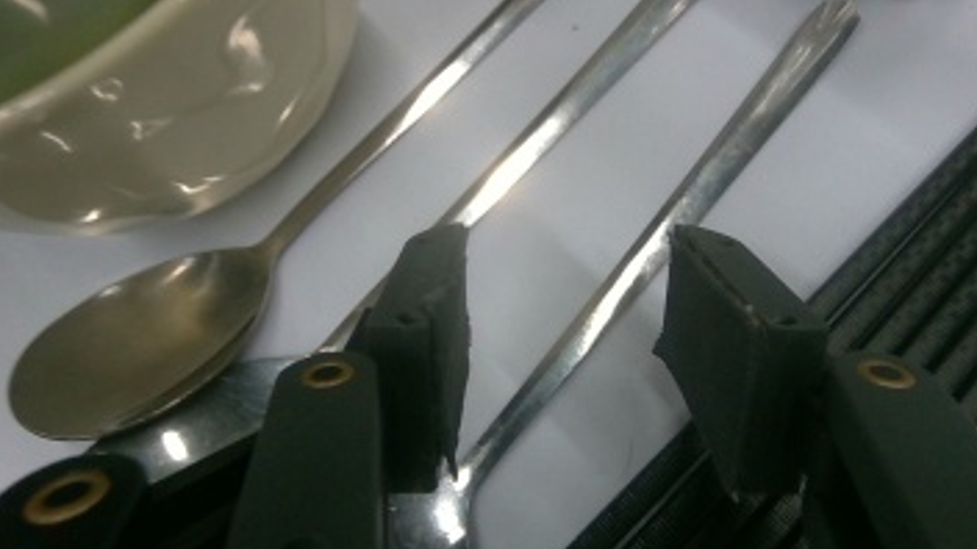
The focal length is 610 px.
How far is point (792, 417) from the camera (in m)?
0.071
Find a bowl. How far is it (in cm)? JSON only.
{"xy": [173, 115], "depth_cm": 9.6}
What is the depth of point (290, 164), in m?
0.146
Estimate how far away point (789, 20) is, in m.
0.141
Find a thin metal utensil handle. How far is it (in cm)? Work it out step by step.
Pixel: (814, 45)
Edge pixels: (469, 487), (846, 4)
Span in pixels = sqrt((846 - 469)^2 + (487 - 4)^2) = 613 px
True span ≈ 13.5 cm
Depth = focal length * true span / span in pixels = 610 * 13.5 / 613 = 13.4 cm
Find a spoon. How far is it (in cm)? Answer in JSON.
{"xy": [123, 353], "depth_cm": 12.3}
